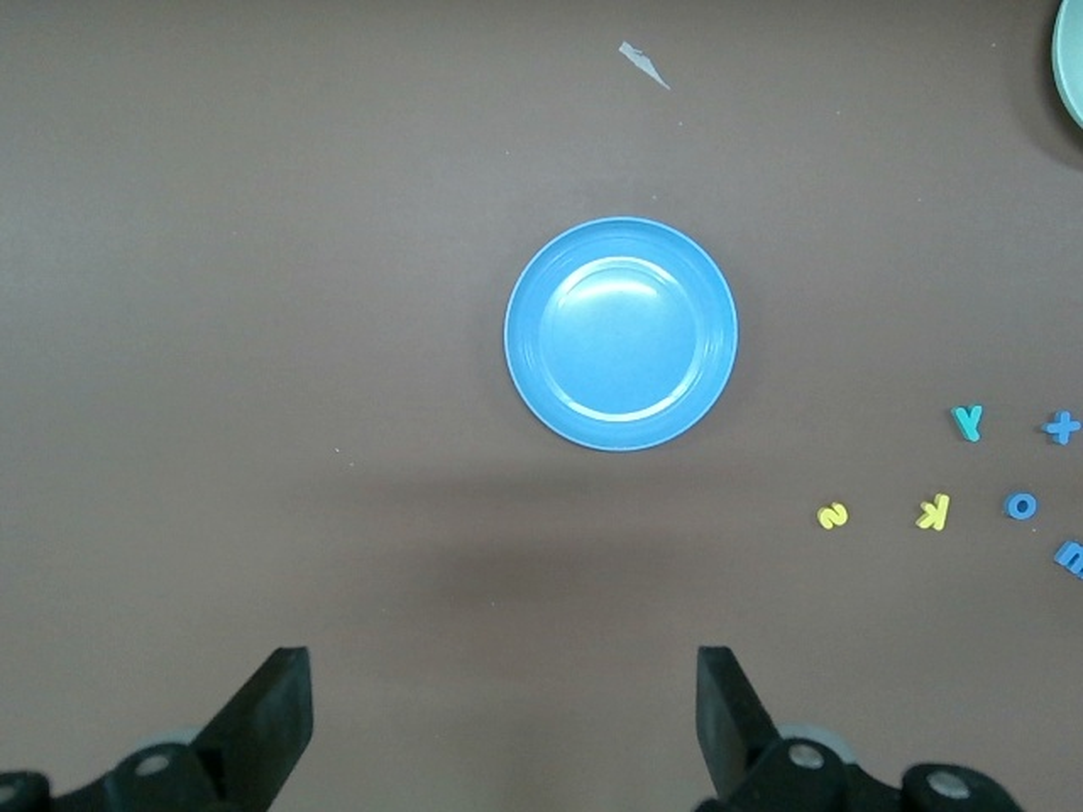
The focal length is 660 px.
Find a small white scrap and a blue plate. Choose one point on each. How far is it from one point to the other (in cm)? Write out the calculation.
Small white scrap: pixel (637, 58), depth ≈ 54.9 cm
Blue plate: pixel (621, 313), depth ≈ 56.9 cm
Gap in the image plane ≈ 21.3 cm
Depth gap = 56.9 - 54.9 = 2.0 cm
Total distance = √(gap in the image plane² + depth gap²) = √(21.3² + 2.0²) = 21.4 cm
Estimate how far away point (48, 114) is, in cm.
55.7
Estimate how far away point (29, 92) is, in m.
0.554
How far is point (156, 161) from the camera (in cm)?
56.1
